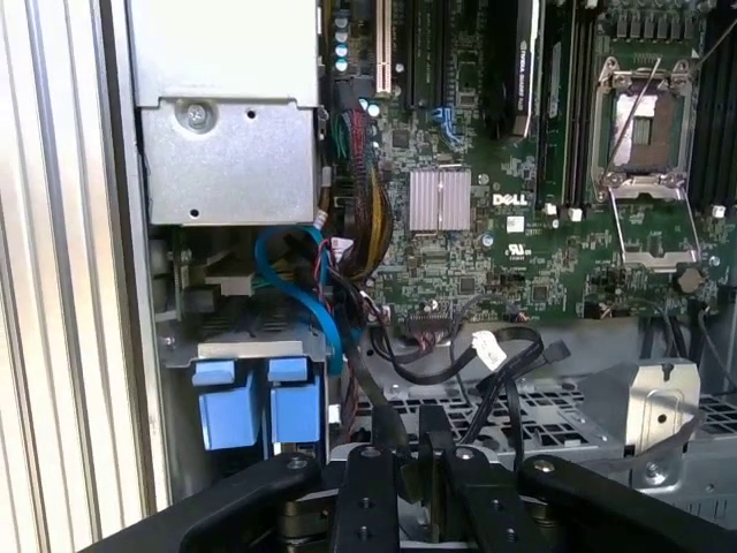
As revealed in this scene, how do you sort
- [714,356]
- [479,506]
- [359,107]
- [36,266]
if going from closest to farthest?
[479,506] < [36,266] < [359,107] < [714,356]

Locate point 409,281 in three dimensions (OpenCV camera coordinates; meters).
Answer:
(0.029, 0.000, 0.335)

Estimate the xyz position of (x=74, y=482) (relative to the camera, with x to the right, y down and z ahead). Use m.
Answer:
(-0.120, 0.081, 0.183)

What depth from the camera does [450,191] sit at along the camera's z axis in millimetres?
317

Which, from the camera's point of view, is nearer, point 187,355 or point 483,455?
point 483,455

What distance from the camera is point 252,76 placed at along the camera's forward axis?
166mm

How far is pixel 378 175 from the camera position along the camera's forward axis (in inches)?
9.59

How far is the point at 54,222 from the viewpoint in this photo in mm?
163

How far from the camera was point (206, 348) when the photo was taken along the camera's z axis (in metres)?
0.192

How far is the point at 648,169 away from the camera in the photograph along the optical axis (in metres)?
0.336

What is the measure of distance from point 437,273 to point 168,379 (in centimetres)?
20.2

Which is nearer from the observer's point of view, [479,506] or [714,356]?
[479,506]

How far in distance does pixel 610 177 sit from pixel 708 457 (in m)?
0.201

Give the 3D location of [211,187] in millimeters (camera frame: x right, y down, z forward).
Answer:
(-60, -36, 172)

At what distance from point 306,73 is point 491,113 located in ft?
0.519

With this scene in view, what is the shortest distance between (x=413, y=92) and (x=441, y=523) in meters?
0.270

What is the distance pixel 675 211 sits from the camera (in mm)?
348

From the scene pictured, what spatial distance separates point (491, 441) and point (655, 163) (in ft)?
0.783

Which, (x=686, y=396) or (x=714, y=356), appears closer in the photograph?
(x=686, y=396)

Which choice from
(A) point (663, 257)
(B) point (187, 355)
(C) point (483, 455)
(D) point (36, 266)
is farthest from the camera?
(A) point (663, 257)

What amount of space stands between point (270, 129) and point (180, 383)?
0.395ft

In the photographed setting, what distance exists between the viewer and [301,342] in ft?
0.645

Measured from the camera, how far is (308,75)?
16.8 cm
